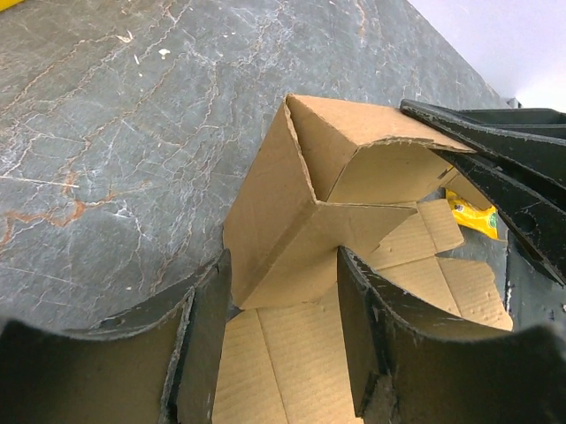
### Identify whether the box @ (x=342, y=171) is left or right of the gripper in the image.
right

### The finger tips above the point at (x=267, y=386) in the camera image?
yes

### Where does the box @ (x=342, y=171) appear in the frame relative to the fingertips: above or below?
above

